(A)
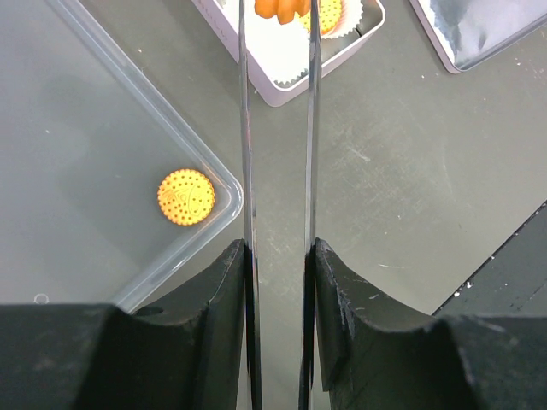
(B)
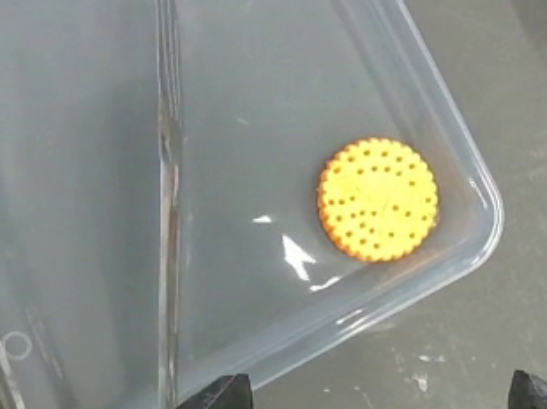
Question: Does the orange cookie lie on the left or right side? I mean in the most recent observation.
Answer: right

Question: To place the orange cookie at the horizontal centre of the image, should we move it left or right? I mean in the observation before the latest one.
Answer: right

